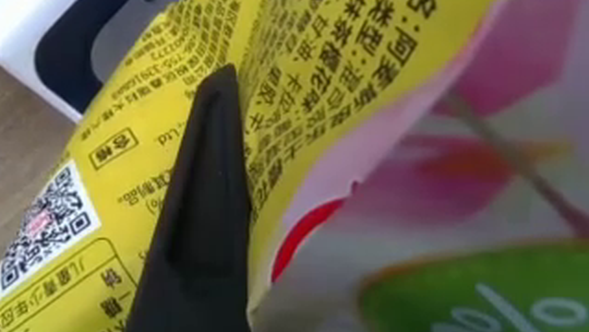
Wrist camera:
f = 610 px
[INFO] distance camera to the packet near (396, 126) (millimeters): 56
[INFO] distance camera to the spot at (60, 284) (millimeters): 101
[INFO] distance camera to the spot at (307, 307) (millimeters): 67
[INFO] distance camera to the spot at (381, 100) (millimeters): 61
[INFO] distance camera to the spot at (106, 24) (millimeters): 159
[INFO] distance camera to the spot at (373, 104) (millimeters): 62
